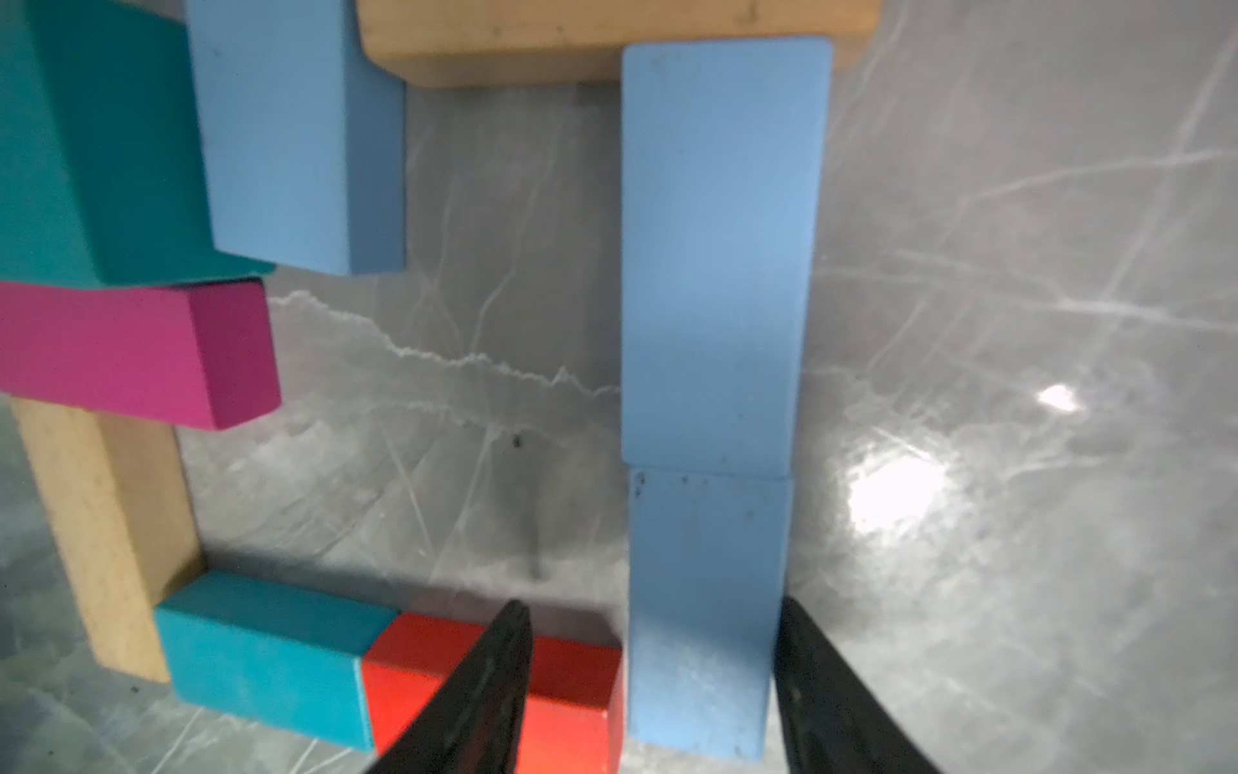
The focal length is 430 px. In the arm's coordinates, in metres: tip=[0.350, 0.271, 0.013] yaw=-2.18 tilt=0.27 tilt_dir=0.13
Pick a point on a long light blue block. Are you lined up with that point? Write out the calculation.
Long light blue block: pixel (720, 269)
Spot straight below the gripper: (649, 632)
Error right in the image ≈ 0.011 m
Error up in the image ≈ 0.072 m
Image right, in the arm's axes = (cos(yaw), sin(yaw)) = (cos(-2.18), sin(-2.18)) = (-0.572, -0.820)
Image up, in the arm's axes = (-sin(yaw), cos(yaw)) = (0.820, -0.572)
Move = error right * image right + error up * image up = 0.011 * (-0.572, -0.820) + 0.072 * (0.820, -0.572) = (0.053, -0.050) m
New position = tip + move = (0.350, 0.271) + (0.053, -0.050) = (0.403, 0.221) m
Length of the move = sqrt(0.053^2 + (-0.050)^2) = 0.073 m
Lined up (within 0.02 m)? 0.073 >= 0.02, so no
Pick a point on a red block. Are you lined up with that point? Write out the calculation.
Red block: pixel (575, 691)
Spot straight below the gripper: (649, 632)
Error right in the image ≈ -0.015 m
Error up in the image ≈ -0.012 m
Image right, in the arm's axes = (cos(yaw), sin(yaw)) = (cos(-2.18), sin(-2.18)) = (-0.572, -0.820)
Image up, in the arm's axes = (-sin(yaw), cos(yaw)) = (0.820, -0.572)
Move = error right * image right + error up * image up = -0.015 * (-0.572, -0.820) + (-0.012) * (0.820, -0.572) = (-0.001, 0.019) m
New position = tip + move = (0.350, 0.271) + (-0.001, 0.019) = (0.349, 0.290) m
Length of the move = sqrt((-0.001)^2 + 0.019^2) = 0.019 m
Lined up (within 0.02 m)? 0.019 < 0.02, so yes
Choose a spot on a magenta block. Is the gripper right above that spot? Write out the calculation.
Magenta block: pixel (133, 349)
Spot straight below the gripper: (649, 632)
Error right in the image ≈ -0.104 m
Error up in the image ≈ 0.057 m
Image right, in the arm's axes = (cos(yaw), sin(yaw)) = (cos(-2.18), sin(-2.18)) = (-0.572, -0.820)
Image up, in the arm's axes = (-sin(yaw), cos(yaw)) = (0.820, -0.572)
Move = error right * image right + error up * image up = -0.104 * (-0.572, -0.820) + 0.057 * (0.820, -0.572) = (0.106, 0.053) m
New position = tip + move = (0.350, 0.271) + (0.106, 0.053) = (0.456, 0.324) m
Length of the move = sqrt(0.106^2 + 0.053^2) = 0.119 m
Lined up (within 0.02 m)? 0.119 >= 0.02, so no
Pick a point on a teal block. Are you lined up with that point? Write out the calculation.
Teal block: pixel (269, 643)
Spot straight below the gripper: (649, 632)
Error right in the image ≈ -0.088 m
Error up in the image ≈ -0.007 m
Image right, in the arm's axes = (cos(yaw), sin(yaw)) = (cos(-2.18), sin(-2.18)) = (-0.572, -0.820)
Image up, in the arm's axes = (-sin(yaw), cos(yaw)) = (0.820, -0.572)
Move = error right * image right + error up * image up = -0.088 * (-0.572, -0.820) + (-0.007) * (0.820, -0.572) = (0.045, 0.076) m
New position = tip + move = (0.350, 0.271) + (0.045, 0.076) = (0.395, 0.347) m
Length of the move = sqrt(0.045^2 + 0.076^2) = 0.088 m
Lined up (within 0.02 m)? 0.088 >= 0.02, so no
